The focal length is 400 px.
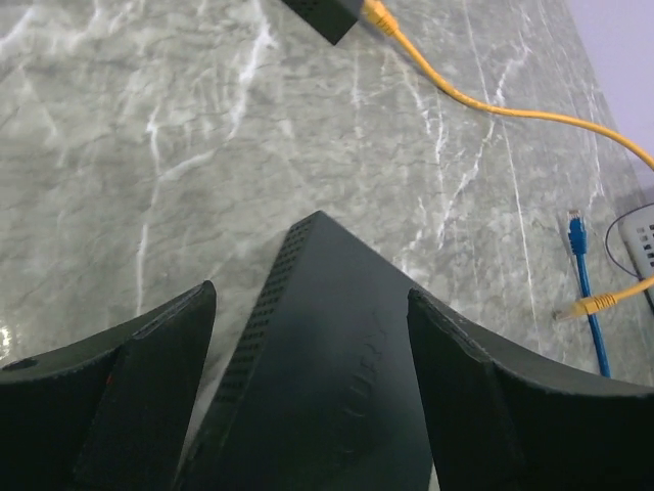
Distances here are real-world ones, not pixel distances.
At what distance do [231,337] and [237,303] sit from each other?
14mm

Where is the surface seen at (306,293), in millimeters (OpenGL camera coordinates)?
(-8, -18, -162)

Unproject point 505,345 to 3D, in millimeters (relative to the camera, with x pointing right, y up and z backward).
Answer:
(41, -22, -92)

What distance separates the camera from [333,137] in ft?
0.766

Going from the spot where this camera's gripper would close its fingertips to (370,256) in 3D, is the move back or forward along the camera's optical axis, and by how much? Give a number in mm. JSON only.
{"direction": "forward", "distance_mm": 39}

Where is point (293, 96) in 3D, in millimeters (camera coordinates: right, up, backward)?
(-18, 85, -224)

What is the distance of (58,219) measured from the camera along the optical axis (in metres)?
0.140

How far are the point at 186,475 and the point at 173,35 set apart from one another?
18.7cm

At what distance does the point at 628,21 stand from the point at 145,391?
32.50 inches

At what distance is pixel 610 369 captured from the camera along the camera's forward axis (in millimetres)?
368

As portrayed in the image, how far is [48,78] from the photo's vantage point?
0.150 metres

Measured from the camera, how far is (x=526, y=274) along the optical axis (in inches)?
12.71

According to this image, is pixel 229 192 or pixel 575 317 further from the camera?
pixel 575 317

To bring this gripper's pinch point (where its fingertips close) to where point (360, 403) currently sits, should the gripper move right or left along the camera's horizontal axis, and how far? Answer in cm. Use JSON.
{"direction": "right", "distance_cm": 2.0}

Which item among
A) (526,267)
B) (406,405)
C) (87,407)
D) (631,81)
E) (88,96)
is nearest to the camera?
(87,407)

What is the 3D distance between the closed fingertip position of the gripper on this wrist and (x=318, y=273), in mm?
20

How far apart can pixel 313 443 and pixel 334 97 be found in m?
0.191

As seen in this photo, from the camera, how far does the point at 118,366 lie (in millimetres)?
82

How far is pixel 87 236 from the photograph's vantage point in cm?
14.4

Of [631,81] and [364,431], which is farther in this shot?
[631,81]

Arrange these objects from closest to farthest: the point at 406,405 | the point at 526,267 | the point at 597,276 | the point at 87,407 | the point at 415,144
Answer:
the point at 87,407
the point at 406,405
the point at 415,144
the point at 526,267
the point at 597,276

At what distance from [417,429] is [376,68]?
0.755 ft

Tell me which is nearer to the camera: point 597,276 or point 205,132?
point 205,132

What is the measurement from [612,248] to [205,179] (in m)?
0.477

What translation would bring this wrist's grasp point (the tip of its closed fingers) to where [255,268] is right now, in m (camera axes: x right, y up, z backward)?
(-0.025, 0.009, -0.031)

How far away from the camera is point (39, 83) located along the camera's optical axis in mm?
148

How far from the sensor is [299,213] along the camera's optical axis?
20.4cm
